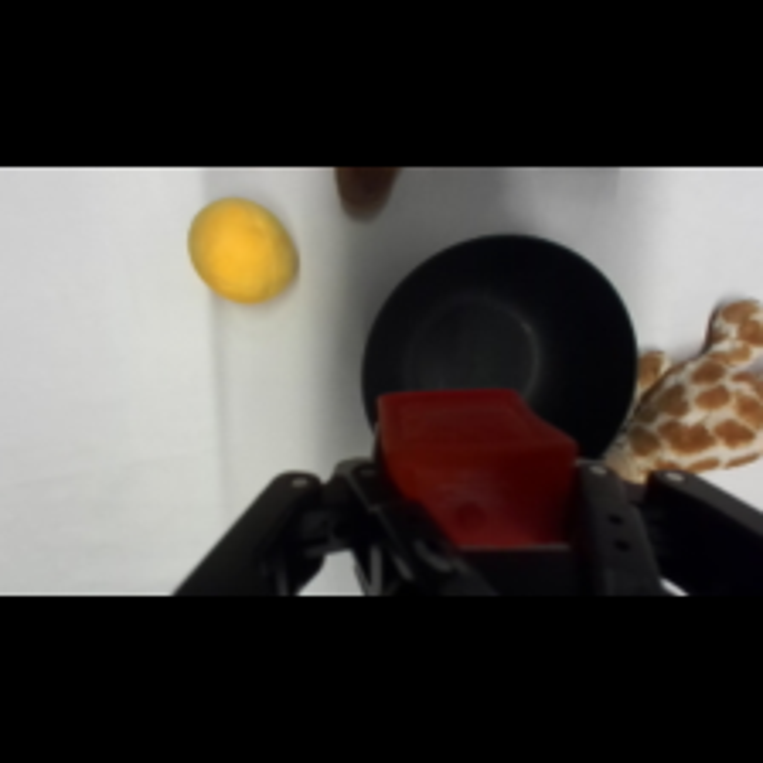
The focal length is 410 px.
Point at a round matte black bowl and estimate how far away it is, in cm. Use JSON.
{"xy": [512, 291], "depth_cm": 29.7}
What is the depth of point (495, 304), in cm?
30.7
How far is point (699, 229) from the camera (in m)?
0.308
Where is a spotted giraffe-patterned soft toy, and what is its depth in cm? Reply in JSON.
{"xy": [706, 410], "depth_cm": 28.2}
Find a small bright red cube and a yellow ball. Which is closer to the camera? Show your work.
Small bright red cube: pixel (471, 464), depth ≈ 11.1 cm
Yellow ball: pixel (243, 250), depth ≈ 25.0 cm
Depths: 11.1 < 25.0
Closer to the camera: small bright red cube
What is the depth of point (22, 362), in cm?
31.4
